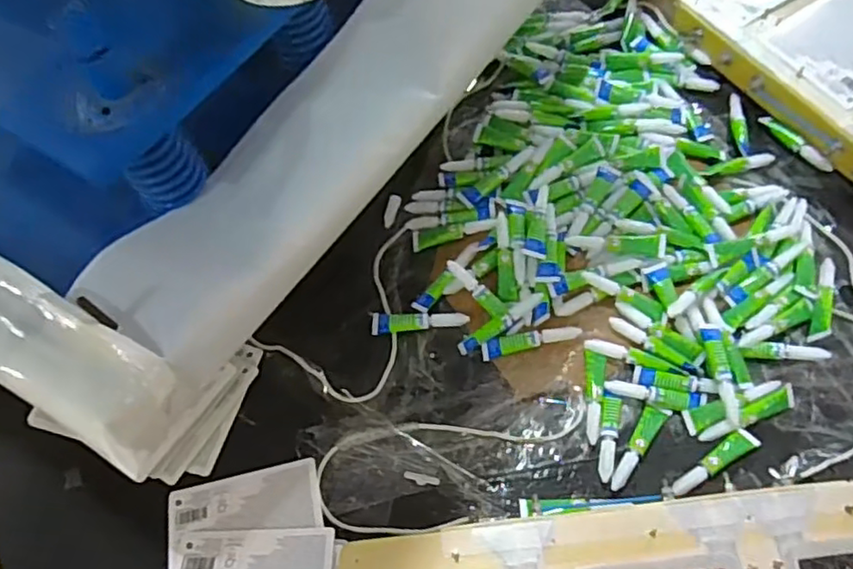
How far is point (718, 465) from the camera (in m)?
0.481
